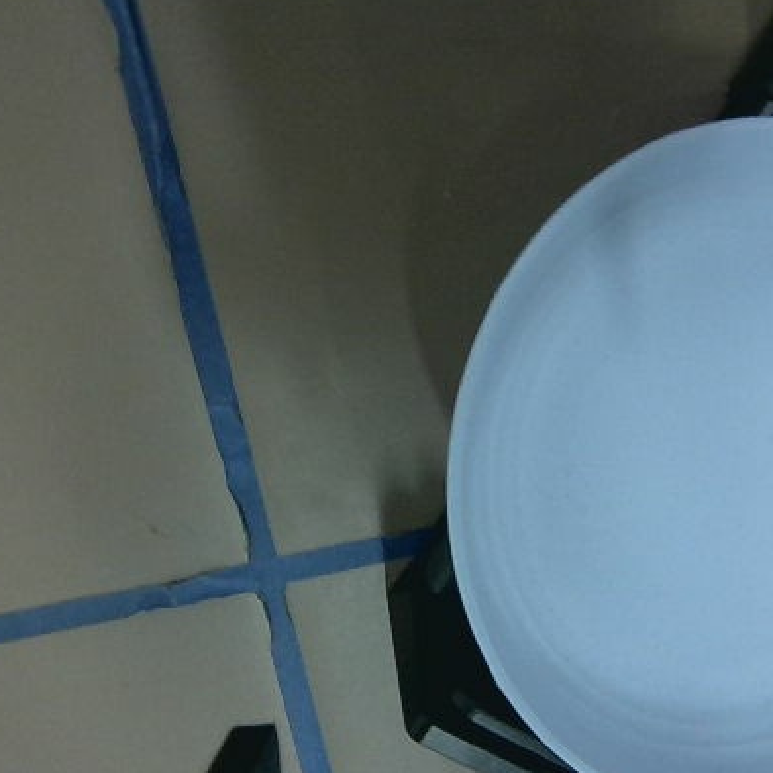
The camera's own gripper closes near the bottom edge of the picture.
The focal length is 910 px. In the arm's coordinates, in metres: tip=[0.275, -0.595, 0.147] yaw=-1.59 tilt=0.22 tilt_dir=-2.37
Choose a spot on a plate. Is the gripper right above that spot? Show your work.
Plate: pixel (752, 454)
Where the gripper would land: (479, 556)
Error right in the image ≈ 0.095 m
Error up in the image ≈ 0.008 m
Image right, in the arm's axes = (cos(yaw), sin(yaw)) = (cos(-1.59), sin(-1.59)) = (-0.019, -1.000)
Image up, in the arm's axes = (-sin(yaw), cos(yaw)) = (1.000, -0.019)
Move = error right * image right + error up * image up = 0.095 * (-0.019, -1.000) + 0.008 * (1.000, -0.019) = (0.006, -0.095) m
New position = tip + move = (0.275, -0.595) + (0.006, -0.095) = (0.281, -0.690) m
Distance to move = sqrt(0.006^2 + (-0.095)^2) = 0.095 m
Lined up (within 0.02 m)? 0.095 >= 0.02, so no
